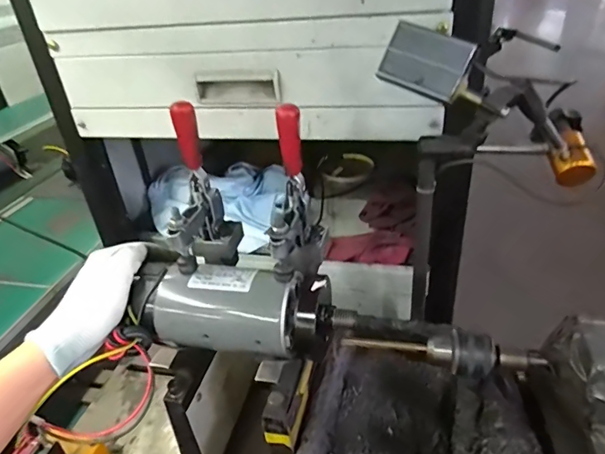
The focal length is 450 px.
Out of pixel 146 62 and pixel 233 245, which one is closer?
pixel 233 245

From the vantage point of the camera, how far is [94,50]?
559mm

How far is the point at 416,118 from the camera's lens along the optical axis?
1.699ft

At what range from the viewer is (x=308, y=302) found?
15.37 inches

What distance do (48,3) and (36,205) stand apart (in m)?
0.756

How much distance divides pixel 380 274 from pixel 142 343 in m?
0.362

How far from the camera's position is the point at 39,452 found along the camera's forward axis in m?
0.452

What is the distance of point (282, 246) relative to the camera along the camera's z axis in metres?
0.374

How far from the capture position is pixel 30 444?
17.96 inches

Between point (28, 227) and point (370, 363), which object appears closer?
point (370, 363)

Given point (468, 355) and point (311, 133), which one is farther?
point (311, 133)

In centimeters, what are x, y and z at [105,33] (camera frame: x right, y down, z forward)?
(-24.0, -23.5, 54.5)

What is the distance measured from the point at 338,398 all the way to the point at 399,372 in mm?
87

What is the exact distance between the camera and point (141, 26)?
0.532m

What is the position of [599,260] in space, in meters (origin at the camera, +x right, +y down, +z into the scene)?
(1.393, 0.159, 2.097)

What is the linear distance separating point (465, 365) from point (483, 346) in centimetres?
2.3

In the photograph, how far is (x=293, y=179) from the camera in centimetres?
41.3

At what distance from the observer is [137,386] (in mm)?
619

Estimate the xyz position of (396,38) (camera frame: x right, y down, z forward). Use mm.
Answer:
(71, -143, 339)

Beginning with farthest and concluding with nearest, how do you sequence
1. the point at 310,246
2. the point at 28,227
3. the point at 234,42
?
1. the point at 28,227
2. the point at 234,42
3. the point at 310,246

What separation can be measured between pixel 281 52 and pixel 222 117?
0.114 metres

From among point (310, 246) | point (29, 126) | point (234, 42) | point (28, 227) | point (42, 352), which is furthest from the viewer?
point (29, 126)

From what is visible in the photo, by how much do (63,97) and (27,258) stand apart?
57.1 cm
